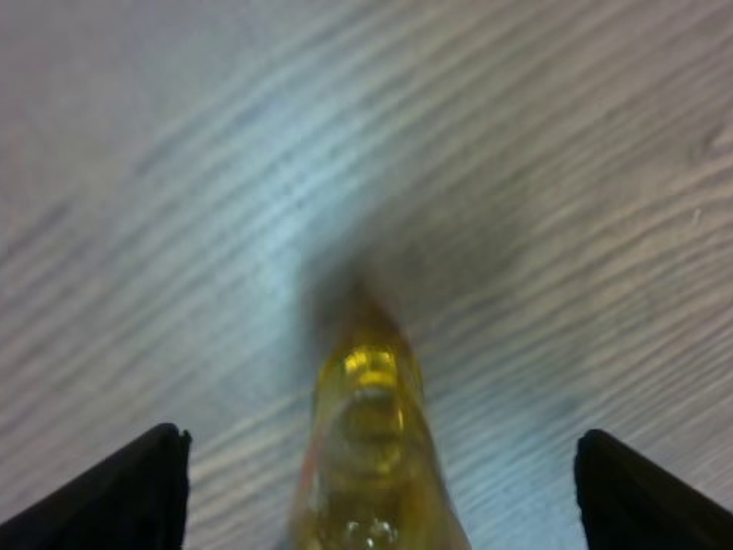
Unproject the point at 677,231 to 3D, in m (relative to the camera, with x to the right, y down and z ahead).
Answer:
(0.134, -0.019, 0.205)

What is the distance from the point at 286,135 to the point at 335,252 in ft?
0.169

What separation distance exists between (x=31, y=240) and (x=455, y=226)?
175 mm

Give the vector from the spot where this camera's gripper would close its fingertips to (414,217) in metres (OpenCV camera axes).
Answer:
(0.015, -0.058, 0.112)

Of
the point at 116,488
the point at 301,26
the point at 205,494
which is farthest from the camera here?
the point at 205,494

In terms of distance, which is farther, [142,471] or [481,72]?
[481,72]

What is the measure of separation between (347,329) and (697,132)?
6.69 inches

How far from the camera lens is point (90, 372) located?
217 mm

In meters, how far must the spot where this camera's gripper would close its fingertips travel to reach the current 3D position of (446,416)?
0.130

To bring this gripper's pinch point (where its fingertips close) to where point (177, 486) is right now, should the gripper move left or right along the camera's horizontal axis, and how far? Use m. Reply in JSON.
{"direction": "left", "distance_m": 0.040}

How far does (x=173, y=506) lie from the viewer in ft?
0.298

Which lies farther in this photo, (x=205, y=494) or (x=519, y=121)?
(x=205, y=494)

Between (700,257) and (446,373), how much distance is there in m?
0.122

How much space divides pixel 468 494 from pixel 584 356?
8.2 cm

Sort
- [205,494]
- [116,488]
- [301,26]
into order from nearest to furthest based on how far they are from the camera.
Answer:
[116,488] → [301,26] → [205,494]

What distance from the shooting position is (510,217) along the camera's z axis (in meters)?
0.206

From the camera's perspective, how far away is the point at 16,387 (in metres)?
0.219

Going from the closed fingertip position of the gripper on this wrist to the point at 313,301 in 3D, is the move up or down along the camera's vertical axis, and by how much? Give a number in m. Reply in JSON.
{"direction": "up", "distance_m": 0.023}

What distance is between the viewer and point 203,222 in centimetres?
20.8

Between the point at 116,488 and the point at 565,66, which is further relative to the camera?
the point at 565,66

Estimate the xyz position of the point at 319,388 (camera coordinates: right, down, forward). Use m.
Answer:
(-0.019, 0.048, 0.211)

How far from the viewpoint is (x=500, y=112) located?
0.200 metres

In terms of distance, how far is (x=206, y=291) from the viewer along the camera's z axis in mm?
212

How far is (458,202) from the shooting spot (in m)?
0.205

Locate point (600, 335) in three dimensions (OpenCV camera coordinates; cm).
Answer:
(10.3, 2.7, 21.2)

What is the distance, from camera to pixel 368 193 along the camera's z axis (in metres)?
0.205
